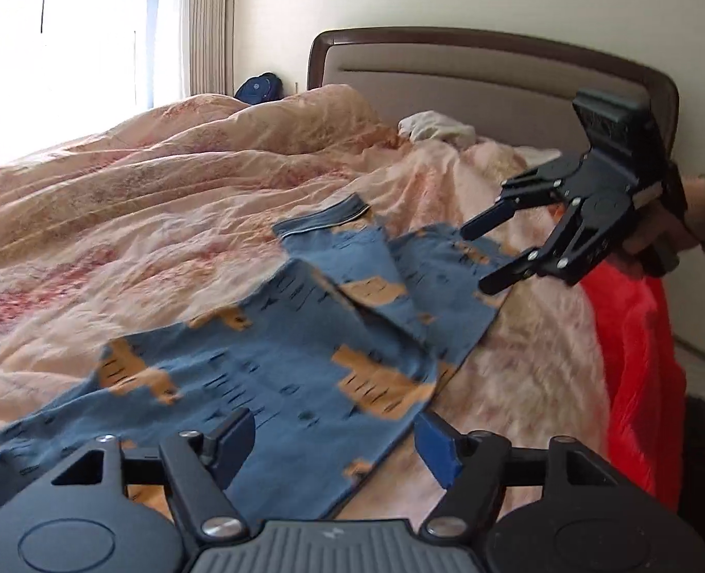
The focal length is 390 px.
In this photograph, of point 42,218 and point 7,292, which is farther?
point 42,218

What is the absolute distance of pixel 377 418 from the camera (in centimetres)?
23.9

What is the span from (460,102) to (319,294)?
145.6cm

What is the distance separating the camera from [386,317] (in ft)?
1.007

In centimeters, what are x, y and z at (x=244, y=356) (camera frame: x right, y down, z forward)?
(-8.5, 5.4, 28.8)

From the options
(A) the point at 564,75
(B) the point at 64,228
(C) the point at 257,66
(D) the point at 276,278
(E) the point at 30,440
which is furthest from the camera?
(C) the point at 257,66

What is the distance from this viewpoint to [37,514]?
0.140ft

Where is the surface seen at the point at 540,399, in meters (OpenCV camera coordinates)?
(0.149, 0.084, 0.264)

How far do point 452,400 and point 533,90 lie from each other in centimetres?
146.7

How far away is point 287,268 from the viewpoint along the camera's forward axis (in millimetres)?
341

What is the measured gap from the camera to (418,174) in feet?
2.164

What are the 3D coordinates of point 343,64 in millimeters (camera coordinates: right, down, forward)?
(-32, -1170, 1760)

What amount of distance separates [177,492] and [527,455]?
0.267 ft

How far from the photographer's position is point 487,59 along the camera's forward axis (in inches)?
52.29

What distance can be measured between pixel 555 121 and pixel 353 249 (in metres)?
1.281

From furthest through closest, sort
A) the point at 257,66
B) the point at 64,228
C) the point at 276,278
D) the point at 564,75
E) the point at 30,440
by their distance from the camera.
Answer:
the point at 257,66
the point at 564,75
the point at 64,228
the point at 276,278
the point at 30,440

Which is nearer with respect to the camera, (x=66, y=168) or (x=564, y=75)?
(x=66, y=168)

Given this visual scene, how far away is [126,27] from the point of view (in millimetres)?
2245

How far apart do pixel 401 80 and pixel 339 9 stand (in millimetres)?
711

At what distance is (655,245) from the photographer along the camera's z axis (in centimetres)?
24.8

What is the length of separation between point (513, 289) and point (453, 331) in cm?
14.5

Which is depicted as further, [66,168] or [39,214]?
[66,168]

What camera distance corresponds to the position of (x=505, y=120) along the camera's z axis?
1344 mm
